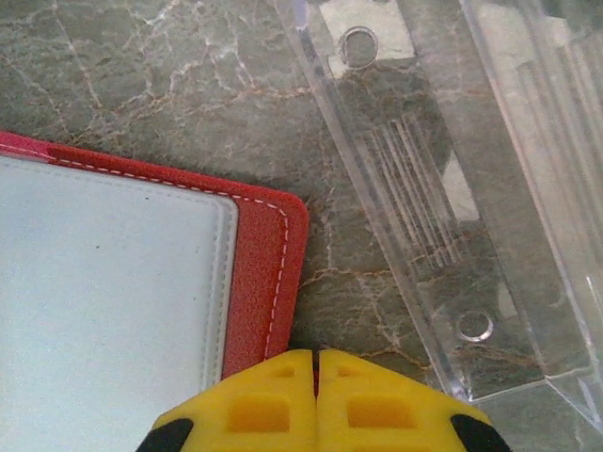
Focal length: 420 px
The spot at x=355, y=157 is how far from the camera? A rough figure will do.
0.08m

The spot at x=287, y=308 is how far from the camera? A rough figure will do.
0.09m

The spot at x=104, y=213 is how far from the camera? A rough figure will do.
0.09m

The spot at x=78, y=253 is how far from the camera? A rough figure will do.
0.09m

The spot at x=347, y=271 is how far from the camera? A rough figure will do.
0.09m

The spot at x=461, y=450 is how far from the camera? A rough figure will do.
0.06m

